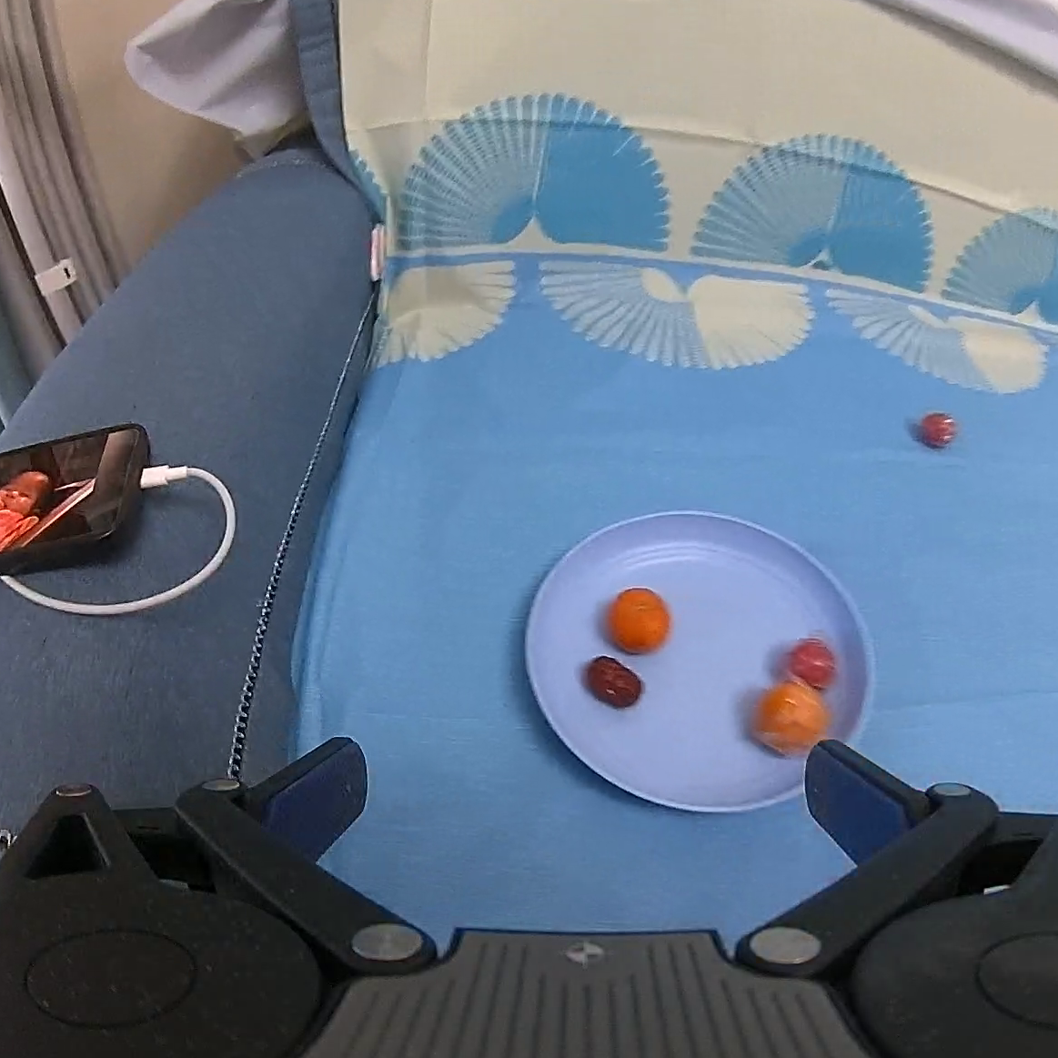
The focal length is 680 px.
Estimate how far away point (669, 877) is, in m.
0.318
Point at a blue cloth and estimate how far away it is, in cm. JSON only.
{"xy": [702, 448], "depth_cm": 51.5}
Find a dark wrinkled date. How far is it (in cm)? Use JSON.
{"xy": [613, 681], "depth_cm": 36.5}
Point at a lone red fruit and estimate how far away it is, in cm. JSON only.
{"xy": [936, 429], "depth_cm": 51.5}
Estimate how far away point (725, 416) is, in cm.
53.9
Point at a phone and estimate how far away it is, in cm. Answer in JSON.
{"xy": [20, 511], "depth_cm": 22.5}
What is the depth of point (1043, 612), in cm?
42.4
